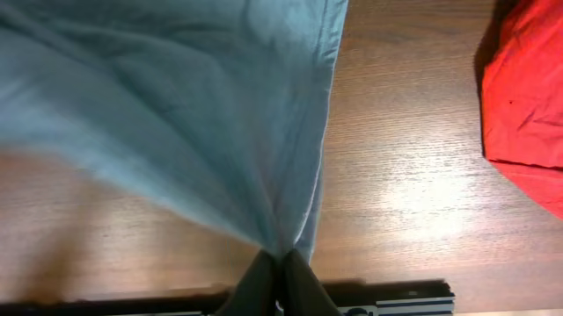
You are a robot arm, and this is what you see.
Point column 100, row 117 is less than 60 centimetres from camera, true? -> Yes
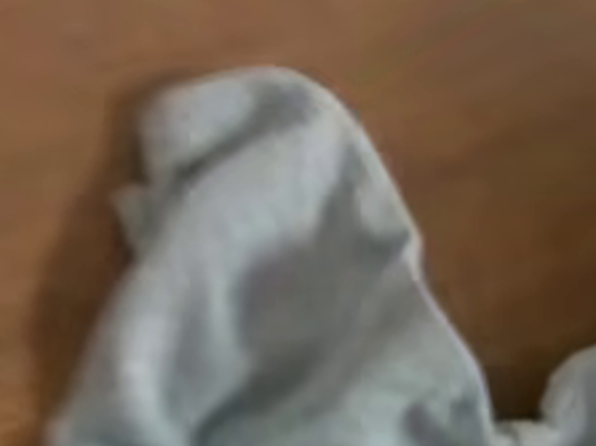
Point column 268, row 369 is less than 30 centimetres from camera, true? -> Yes
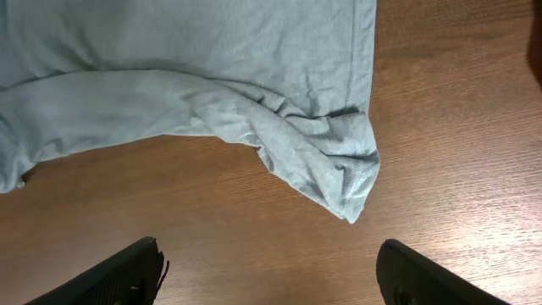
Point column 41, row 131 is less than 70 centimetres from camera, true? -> Yes
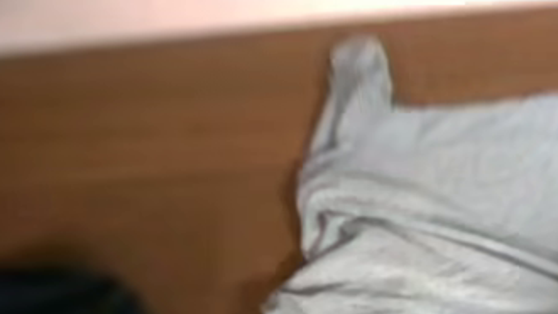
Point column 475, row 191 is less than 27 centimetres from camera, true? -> No
